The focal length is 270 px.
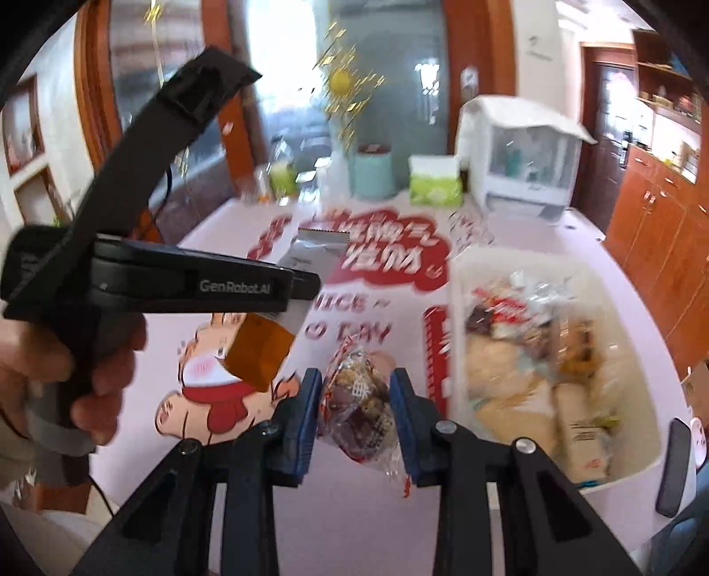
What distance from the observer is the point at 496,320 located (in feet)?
0.98

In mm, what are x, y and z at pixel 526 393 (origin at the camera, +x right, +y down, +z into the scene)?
(172, 89, 222)

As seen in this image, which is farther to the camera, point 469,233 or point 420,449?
point 469,233

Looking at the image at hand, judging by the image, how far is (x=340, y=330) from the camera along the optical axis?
1.193ft

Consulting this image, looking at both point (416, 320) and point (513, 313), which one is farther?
point (416, 320)

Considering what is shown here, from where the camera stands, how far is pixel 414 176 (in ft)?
1.99

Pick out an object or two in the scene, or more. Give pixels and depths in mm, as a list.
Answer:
- printed tablecloth (390, 257): 475 mm

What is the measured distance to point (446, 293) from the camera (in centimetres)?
39.7

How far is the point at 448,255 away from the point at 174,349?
497mm

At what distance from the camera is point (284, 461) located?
0.07 m

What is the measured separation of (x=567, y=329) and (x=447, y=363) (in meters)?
0.16

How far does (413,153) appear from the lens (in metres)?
0.67

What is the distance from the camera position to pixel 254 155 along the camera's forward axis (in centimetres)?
71.3

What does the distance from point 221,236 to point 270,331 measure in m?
0.57

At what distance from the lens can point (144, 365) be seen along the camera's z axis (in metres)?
0.34

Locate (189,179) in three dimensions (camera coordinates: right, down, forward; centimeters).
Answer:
(-106.8, -80.9, 136.7)

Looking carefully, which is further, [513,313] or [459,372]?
[513,313]

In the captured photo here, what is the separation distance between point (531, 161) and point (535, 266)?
0.32m
